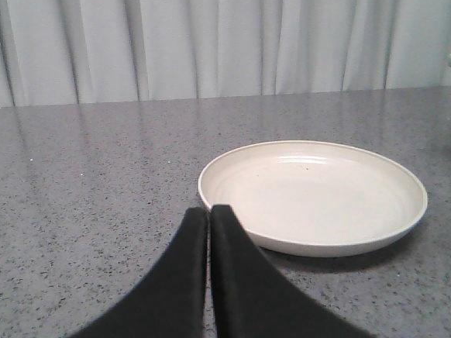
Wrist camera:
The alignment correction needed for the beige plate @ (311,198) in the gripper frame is 10cm right and 12cm down.
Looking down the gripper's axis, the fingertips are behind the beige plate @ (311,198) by 22cm.
